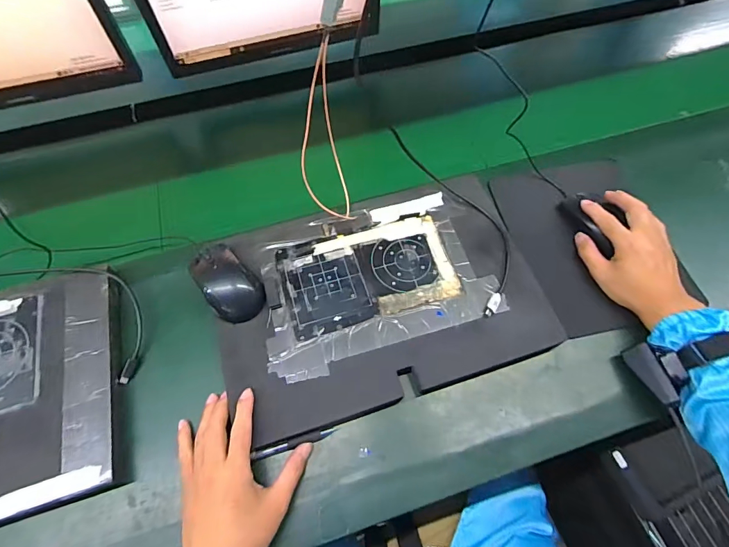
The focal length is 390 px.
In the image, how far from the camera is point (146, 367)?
1.524 feet

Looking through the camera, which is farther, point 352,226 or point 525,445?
point 352,226

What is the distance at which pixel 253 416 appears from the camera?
16.09 inches

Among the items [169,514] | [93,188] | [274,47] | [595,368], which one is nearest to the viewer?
[169,514]

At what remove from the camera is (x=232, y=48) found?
0.654m

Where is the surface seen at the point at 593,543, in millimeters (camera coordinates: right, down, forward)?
(433, 510, 743)

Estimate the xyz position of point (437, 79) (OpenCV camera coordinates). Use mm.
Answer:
(139, -367, 746)

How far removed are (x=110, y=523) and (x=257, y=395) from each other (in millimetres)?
181

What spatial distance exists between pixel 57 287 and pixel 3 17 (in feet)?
1.444

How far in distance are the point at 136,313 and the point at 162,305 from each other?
3.0 cm

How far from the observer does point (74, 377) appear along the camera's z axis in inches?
17.00

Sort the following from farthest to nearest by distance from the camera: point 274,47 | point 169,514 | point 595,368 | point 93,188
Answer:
1. point 93,188
2. point 274,47
3. point 595,368
4. point 169,514

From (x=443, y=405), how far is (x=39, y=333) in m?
0.473

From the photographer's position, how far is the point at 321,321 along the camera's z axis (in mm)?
467

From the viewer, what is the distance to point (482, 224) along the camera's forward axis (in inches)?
20.79

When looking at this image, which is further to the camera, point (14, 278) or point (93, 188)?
point (93, 188)

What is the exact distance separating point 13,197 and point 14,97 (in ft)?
0.747

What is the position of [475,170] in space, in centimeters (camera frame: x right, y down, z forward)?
(17.2, -15.9, 60.7)

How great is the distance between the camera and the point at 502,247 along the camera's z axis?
1.672ft

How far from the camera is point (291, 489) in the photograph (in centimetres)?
38.9

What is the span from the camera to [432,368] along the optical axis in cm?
44.9

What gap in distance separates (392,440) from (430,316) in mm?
145

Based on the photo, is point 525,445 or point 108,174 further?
point 108,174
